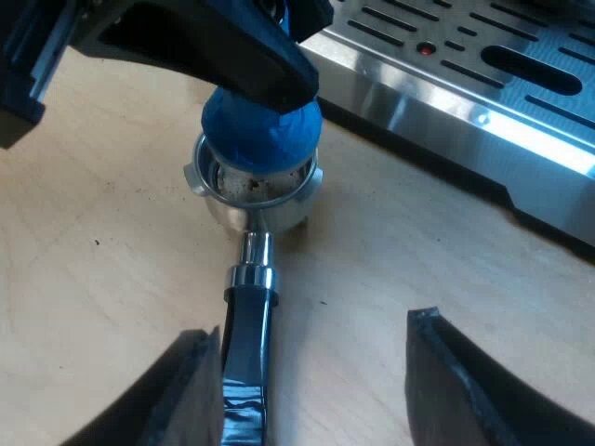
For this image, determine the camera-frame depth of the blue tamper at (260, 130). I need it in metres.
The camera is 0.22 metres from the blue tamper at (260, 130).
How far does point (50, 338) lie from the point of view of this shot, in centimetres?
I'd say 29 centimetres.
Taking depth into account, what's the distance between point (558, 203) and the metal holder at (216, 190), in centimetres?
Estimated: 17 centimetres.
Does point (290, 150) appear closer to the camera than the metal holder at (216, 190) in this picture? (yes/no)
yes
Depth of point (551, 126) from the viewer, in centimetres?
Around 29 centimetres.
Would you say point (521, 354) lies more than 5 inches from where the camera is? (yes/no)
yes
